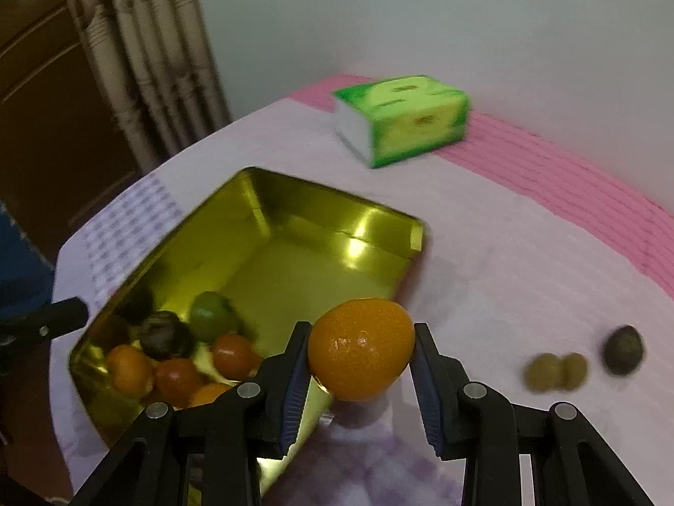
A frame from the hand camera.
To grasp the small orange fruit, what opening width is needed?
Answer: 3.6cm
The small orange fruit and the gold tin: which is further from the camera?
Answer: the gold tin
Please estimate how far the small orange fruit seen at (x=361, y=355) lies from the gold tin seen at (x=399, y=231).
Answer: 13.5cm
